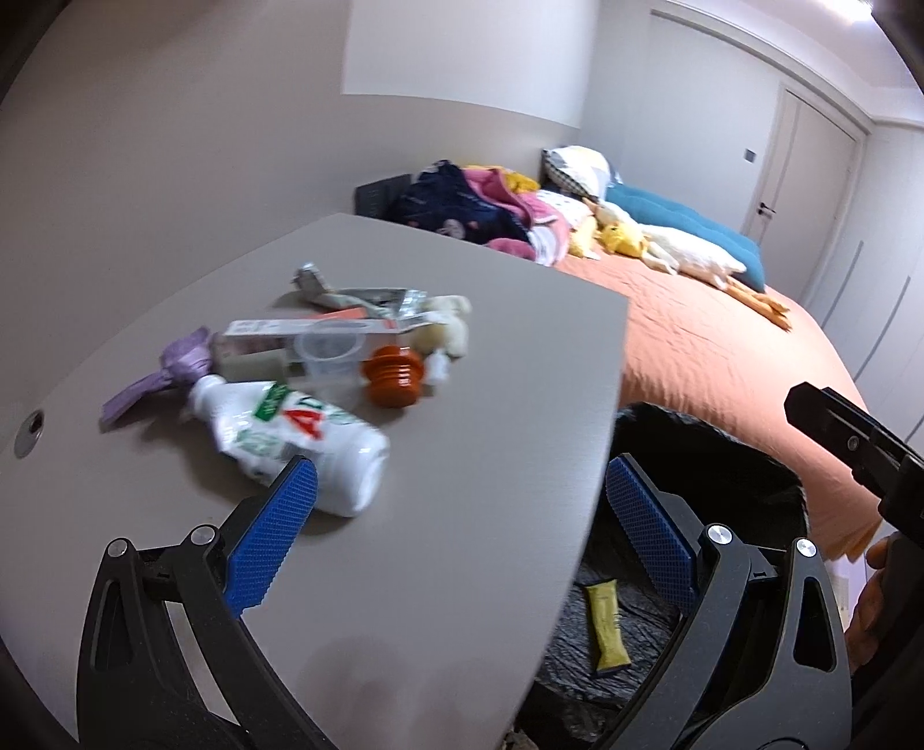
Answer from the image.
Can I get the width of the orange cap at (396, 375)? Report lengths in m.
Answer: 0.043 m
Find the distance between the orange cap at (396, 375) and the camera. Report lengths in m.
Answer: 0.234 m
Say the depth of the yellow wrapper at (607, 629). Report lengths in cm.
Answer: 35.6 cm
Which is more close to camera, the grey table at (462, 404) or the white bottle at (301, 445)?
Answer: the white bottle
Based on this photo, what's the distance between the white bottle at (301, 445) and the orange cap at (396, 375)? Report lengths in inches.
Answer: 3.2 in
